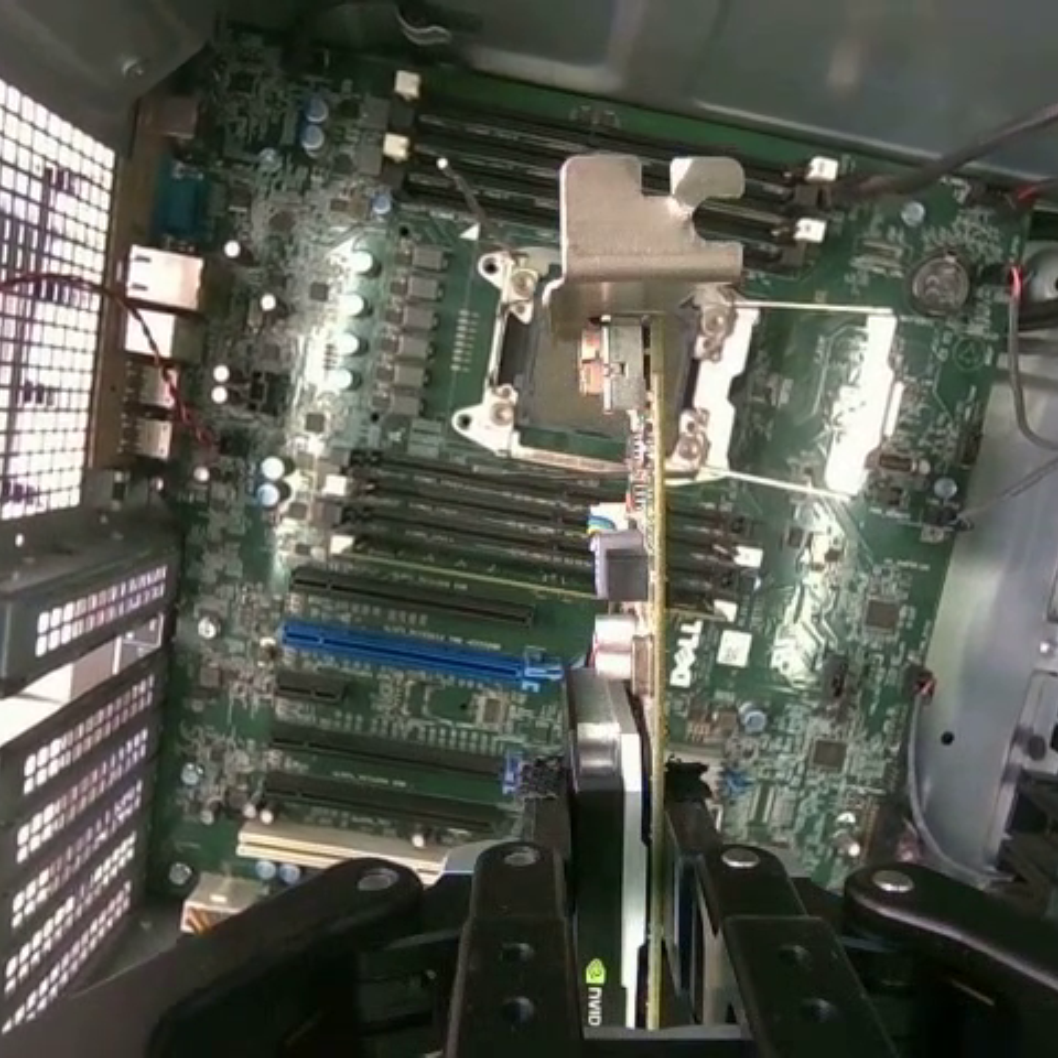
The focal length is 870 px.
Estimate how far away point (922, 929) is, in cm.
9.4
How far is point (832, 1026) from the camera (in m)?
0.072
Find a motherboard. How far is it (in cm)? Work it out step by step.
Position in the image: (400, 483)
Edge pixels: (132, 448), (939, 592)
Span in the image = sqrt((939 - 132)^2 + (592 - 448)^2) = 820 px
Physical span ≈ 30.1 cm
Depth = focal length * physical span / span in the image = 870 * 30.1 / 820 = 31.9 cm
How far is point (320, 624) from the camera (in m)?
0.325
